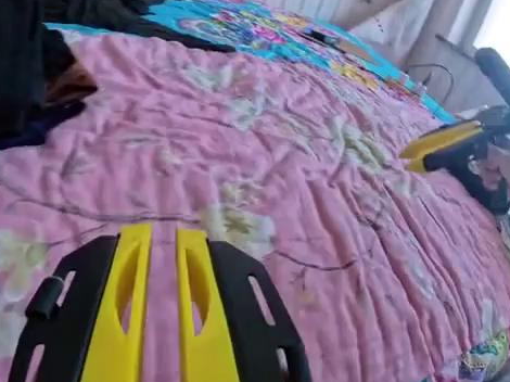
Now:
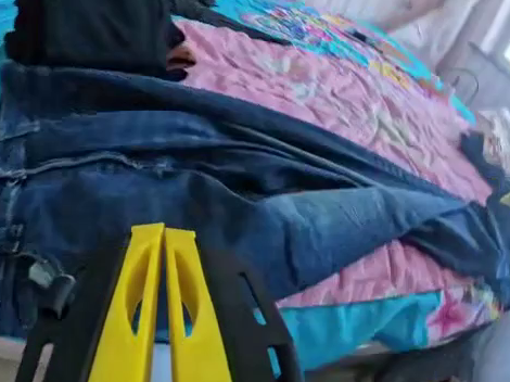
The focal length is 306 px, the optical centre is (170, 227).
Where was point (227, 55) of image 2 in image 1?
[149, 73]
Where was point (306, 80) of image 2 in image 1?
[251, 95]
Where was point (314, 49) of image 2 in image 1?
[263, 54]
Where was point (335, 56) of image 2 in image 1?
[289, 61]
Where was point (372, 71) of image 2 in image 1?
[333, 74]
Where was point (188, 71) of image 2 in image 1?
[86, 100]
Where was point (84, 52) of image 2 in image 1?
out of view
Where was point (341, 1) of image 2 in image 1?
out of view
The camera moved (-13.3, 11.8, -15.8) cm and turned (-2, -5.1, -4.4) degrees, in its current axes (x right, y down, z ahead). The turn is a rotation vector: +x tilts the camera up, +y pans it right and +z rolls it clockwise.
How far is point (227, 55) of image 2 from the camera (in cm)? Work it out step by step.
Same point in image 1: (149, 73)
Lens distortion: too large to triangulate
Estimated depth ≈ 81.6 cm
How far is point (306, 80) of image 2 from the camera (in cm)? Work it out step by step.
Same point in image 1: (251, 95)
Lens distortion: too large to triangulate
Estimated depth ≈ 82.9 cm
